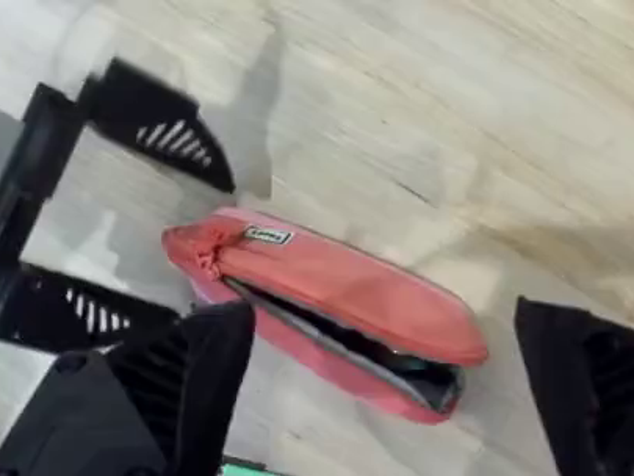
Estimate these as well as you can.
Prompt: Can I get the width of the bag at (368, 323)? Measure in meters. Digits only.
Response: 0.090

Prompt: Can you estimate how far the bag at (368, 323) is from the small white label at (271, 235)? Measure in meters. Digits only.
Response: 0.103

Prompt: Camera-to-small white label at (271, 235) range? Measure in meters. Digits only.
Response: 0.403

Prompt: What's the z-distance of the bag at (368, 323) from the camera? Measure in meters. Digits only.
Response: 0.353

